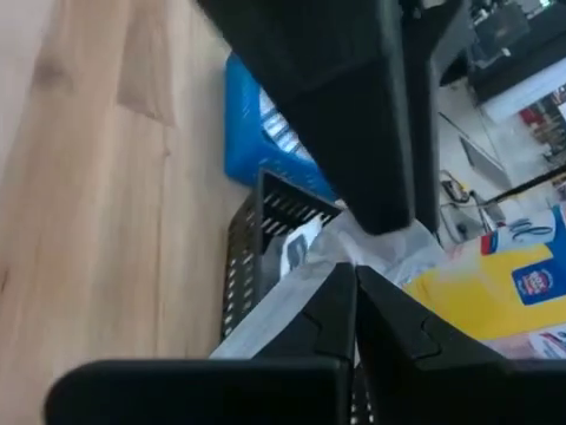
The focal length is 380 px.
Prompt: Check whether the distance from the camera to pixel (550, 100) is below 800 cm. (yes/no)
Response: Yes.

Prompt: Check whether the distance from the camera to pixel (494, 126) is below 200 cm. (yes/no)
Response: No.

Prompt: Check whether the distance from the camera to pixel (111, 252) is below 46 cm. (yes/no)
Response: Yes.

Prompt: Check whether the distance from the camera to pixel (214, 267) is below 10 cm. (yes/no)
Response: No.

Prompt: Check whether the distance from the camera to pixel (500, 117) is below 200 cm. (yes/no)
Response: No.

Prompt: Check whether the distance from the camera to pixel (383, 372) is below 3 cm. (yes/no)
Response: No.

